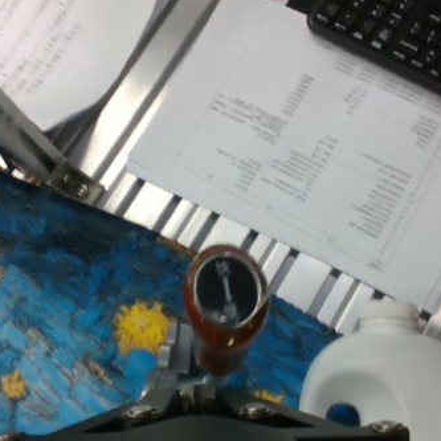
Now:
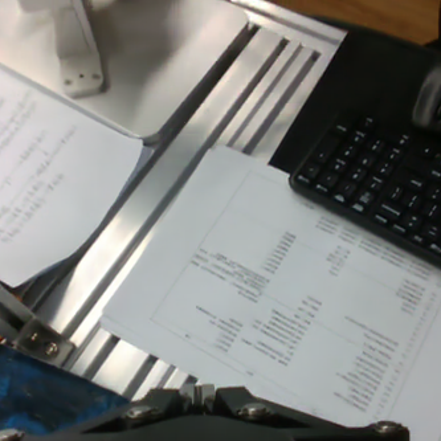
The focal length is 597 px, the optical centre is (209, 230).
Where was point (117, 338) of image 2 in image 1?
[143, 181]
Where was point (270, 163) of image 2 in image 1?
[288, 5]
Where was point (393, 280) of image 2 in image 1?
[409, 116]
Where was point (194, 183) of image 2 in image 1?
[211, 29]
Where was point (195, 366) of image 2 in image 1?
[217, 204]
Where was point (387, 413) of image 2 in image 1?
[397, 241]
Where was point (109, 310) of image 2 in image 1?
[134, 155]
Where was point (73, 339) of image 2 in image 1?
[102, 182]
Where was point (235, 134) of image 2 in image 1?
out of view
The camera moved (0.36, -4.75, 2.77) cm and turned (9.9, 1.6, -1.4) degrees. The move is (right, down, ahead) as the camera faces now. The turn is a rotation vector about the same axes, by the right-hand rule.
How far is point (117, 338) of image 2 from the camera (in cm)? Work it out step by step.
Match in image 1: (143, 181)
Lens distortion: small
With the camera's turn undone = (143, 181) rotated by (-9.9, -1.6, 1.4) degrees = (126, 283)
Disparity in y = 283 − 338 = -55 px
Pixels from centre = 283 − 230 = 53 px
Depth = (focal length × move down − pixels from centre × move ahead) / disparity = (597 × (-4.75) − 53 × 2.77) / (-55) = (-2835.75 − 146.81) / (-55) = -2982.56 / (-55) = 54.2 cm
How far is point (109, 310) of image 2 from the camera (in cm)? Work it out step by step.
Match in image 1: (134, 155)
Lens distortion: small
With the camera's turn undone = (134, 155) rotated by (-9.9, -1.6, 1.4) degrees = (118, 256)
Disparity in y = 256 − 310 = -54 px
Pixels from centre = 256 − 230 = 26 px
Depth = (focal length × move down − pixels from centre × move ahead) / disparity = (597 × (-4.75) − 26 × 2.77) / (-54) = (-2835.75 − 72.02) / (-54) = -2907.77 / (-54) = 53.8 cm
